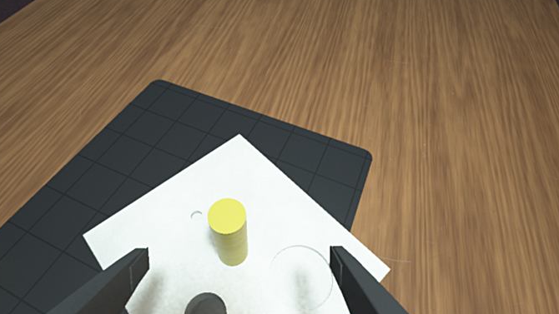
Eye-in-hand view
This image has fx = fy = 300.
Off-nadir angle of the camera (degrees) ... 37
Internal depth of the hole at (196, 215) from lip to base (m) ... 0.005
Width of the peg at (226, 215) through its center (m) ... 0.023
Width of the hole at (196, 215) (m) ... 0.009
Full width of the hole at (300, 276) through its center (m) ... 0.046
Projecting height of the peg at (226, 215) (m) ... 0.061
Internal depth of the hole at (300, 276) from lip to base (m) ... 0.004
